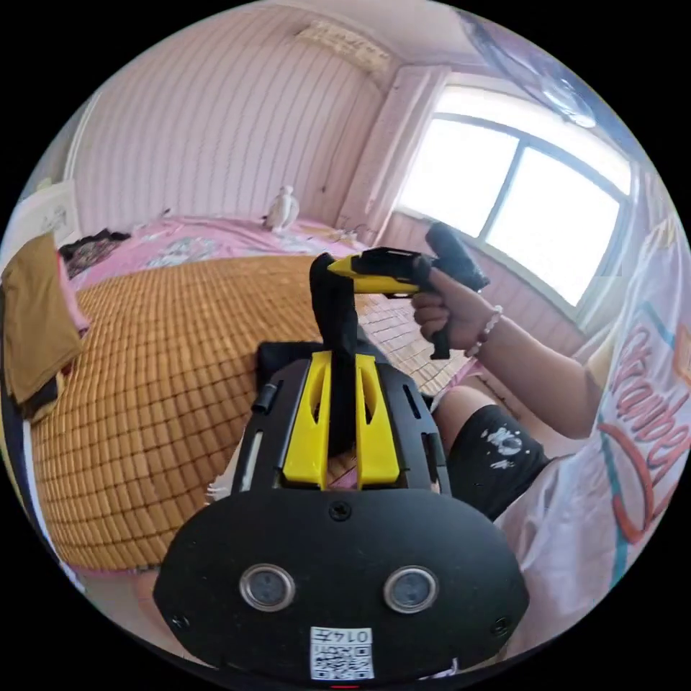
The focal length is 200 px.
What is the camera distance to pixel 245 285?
0.572 m

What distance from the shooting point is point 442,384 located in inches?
20.35

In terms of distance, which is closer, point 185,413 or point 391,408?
point 391,408

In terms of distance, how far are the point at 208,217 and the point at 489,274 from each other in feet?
7.328

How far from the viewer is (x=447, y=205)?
55.44 inches

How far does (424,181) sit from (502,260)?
3.454 feet

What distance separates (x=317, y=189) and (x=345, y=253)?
1.167 m

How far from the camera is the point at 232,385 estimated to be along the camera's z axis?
12.70 inches

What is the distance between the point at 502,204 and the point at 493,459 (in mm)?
1866

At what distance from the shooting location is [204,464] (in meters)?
0.215

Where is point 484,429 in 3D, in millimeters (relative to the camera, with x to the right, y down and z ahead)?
(270, 151, 329)

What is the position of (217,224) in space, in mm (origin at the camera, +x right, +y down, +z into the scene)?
(-852, -832, 1012)

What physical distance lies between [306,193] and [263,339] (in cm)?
195.7

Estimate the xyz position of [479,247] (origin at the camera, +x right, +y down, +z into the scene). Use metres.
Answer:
(1.079, -0.859, 1.331)

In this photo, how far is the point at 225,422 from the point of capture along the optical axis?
0.893 feet

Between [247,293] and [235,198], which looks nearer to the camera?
[247,293]

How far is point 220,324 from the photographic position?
42.4 centimetres

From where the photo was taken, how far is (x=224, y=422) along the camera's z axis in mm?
272

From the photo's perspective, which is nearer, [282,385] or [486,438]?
[282,385]

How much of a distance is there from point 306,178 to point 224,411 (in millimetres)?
2149

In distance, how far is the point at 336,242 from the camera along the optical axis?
1309 millimetres

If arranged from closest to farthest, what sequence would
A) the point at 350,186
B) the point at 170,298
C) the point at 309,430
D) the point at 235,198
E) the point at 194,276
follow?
the point at 309,430 < the point at 170,298 < the point at 194,276 < the point at 235,198 < the point at 350,186

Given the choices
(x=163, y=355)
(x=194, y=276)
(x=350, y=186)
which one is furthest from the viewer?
(x=350, y=186)
